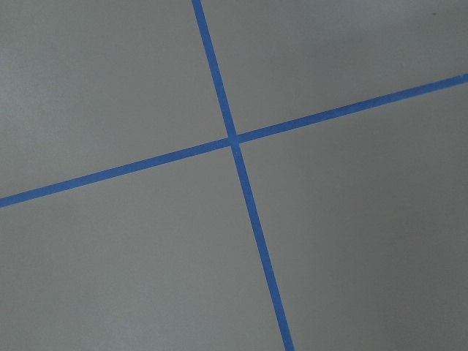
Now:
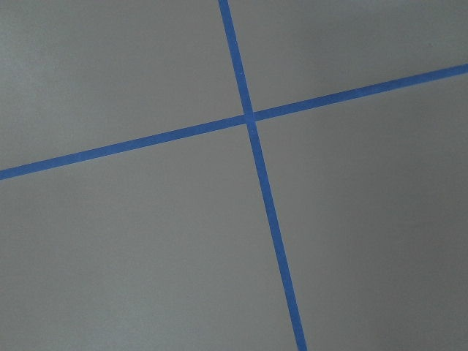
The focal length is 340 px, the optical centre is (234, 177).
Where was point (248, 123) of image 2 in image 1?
[232, 145]
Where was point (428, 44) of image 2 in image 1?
[400, 65]
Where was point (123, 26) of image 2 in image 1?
[111, 59]
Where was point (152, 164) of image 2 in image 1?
[142, 187]
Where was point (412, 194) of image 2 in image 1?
[391, 207]
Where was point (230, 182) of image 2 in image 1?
[217, 202]
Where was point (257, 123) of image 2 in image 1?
[240, 145]
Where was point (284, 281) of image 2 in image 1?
[272, 295]
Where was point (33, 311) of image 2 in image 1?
[32, 334]
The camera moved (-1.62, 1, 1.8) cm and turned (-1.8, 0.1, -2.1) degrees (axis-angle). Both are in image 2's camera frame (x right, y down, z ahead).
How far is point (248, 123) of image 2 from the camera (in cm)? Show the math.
In image 1: (232, 145)
Lens distortion: small
Without the rotation = (232, 145) rotated by (1.8, -0.1, 2.1) degrees = (233, 134)
Shift in x = 233 - 248 = -15 px
Pixels from centre = 233 - 234 = -1 px
Depth = (focal length · move right - pixels from centre · move ahead) / shift = (340 · (-1.62) - (-1) · 1.8) / (-15) = (-550.8 - (-1.8)) / (-15) = -549 / (-15) = 36.6 cm
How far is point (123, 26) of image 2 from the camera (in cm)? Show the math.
In image 1: (111, 59)
Lens distortion: small
Without the rotation = (111, 59) rotated by (1.8, -0.1, 2.1) degrees = (114, 42)
Shift in y = 42 - 26 = 16 px
Pixels from centre = 42 - 177 = -135 px
Depth = (focal length · move down - pixels from centre · move ahead) / shift = (340 · 1 - (-135) · 1.8) / 16 = (340 - (-243)) / 16 = 583 / 16 = 36.4 cm
